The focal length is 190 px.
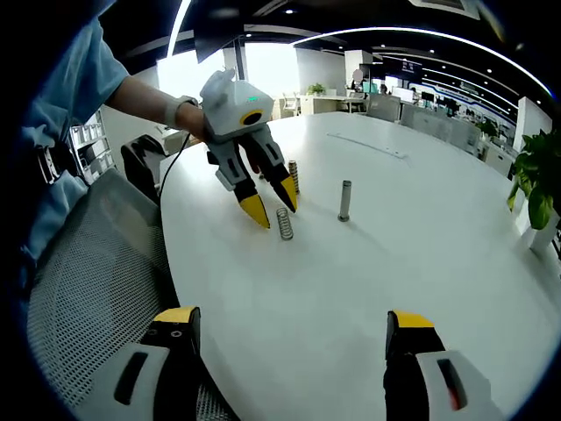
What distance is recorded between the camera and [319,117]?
915 millimetres

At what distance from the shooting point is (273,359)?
5.13 inches

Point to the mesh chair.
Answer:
[97,289]

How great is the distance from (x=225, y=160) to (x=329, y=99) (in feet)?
12.743

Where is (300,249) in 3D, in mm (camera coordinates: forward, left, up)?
(224, -15, -31)

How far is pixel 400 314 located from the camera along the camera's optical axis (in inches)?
3.16

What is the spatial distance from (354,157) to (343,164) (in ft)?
0.192

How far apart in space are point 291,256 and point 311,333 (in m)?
0.094

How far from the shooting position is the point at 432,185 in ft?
1.032

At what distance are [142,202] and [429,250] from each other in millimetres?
531

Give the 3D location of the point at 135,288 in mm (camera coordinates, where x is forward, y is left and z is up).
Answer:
(170, 197, -83)

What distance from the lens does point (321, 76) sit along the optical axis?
382.1cm

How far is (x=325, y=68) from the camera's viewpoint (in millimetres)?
3703

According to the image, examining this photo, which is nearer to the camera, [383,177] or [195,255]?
[195,255]

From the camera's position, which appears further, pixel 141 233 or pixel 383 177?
pixel 383 177

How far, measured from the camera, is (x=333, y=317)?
0.155 metres

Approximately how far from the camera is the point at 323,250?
0.219 m

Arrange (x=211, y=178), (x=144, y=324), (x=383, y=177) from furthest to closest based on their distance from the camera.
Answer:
(x=211, y=178) > (x=383, y=177) > (x=144, y=324)
